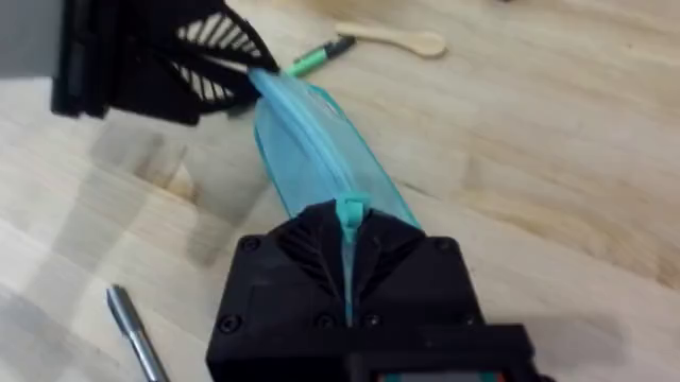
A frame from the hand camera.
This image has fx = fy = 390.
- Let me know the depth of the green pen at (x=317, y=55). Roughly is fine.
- approx. 0.37 m
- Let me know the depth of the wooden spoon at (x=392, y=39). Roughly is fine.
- approx. 0.37 m
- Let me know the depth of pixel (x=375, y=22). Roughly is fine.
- approx. 0.39 m
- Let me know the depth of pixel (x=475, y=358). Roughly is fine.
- approx. 0.10 m
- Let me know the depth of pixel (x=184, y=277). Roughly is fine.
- approx. 0.33 m
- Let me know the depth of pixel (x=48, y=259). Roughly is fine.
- approx. 0.35 m
